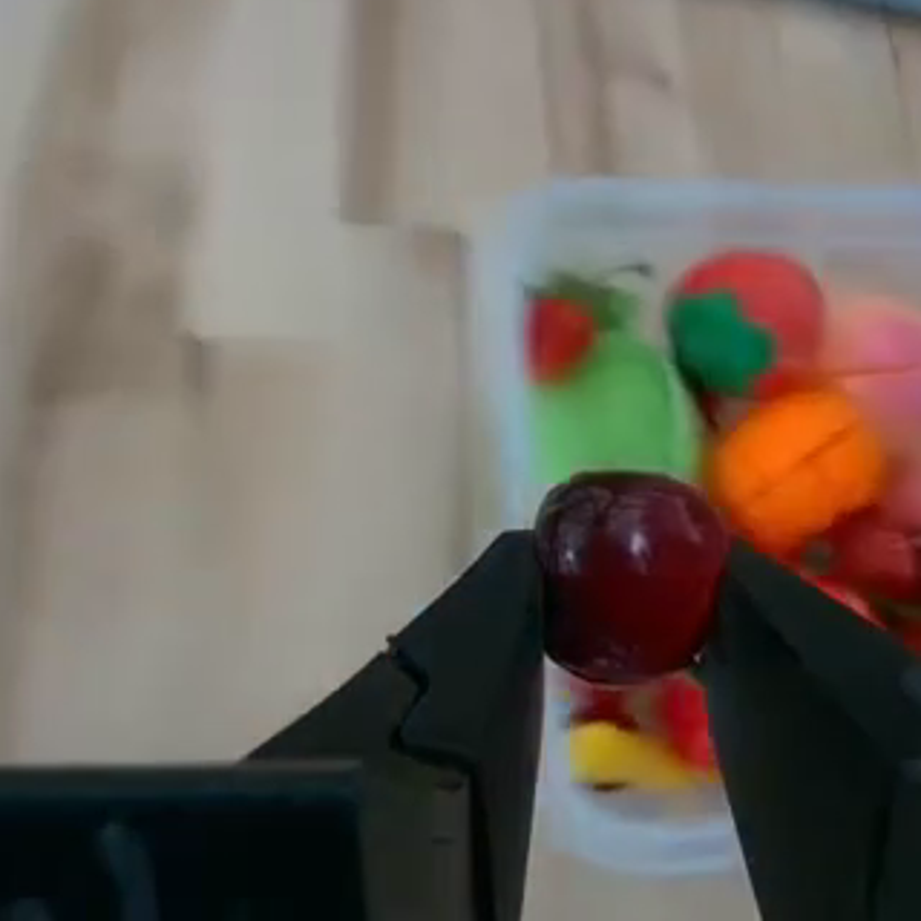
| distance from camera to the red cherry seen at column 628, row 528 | 9.4 cm |
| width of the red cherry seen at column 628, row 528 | 1.8 cm |
